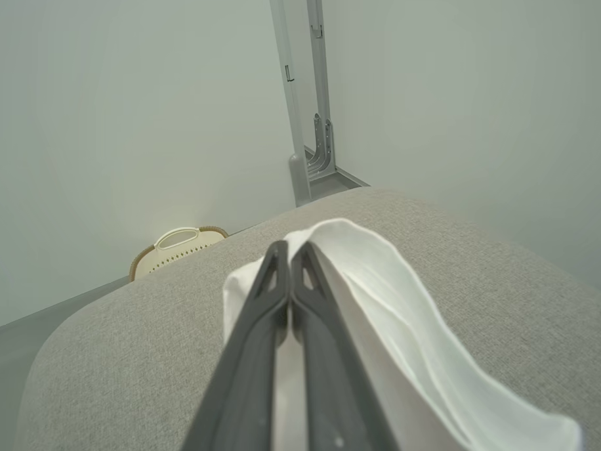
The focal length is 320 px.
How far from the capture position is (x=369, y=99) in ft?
2.81

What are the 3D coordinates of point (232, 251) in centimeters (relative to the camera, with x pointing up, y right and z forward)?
(-3.3, -8.4, 39.5)

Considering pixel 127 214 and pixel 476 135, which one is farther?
pixel 127 214

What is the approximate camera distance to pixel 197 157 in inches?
29.20

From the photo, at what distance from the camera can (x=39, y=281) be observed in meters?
0.71

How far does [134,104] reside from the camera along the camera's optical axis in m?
0.63

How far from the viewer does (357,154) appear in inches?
39.60

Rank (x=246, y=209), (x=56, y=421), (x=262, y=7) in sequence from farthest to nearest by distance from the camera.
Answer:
1. (x=246, y=209)
2. (x=262, y=7)
3. (x=56, y=421)

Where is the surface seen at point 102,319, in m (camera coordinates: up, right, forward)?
(-0.102, -0.214, 0.333)

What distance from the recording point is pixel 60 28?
1.695ft

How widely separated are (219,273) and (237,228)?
53.5 centimetres

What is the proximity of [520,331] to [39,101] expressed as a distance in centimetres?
77.9

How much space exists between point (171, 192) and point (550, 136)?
739mm

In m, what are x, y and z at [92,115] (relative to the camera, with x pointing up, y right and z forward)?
(0.218, -0.410, 0.603)

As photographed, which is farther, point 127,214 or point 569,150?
point 127,214

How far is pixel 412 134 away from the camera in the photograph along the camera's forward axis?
77.2 cm

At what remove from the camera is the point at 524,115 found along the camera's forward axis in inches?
21.47

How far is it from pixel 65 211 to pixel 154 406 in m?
0.60

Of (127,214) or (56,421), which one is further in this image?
(127,214)

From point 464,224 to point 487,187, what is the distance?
1.070ft

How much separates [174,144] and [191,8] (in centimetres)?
27.0

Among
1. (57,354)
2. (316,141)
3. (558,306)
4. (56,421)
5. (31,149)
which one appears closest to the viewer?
(56,421)

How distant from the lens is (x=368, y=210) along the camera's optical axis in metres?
0.43
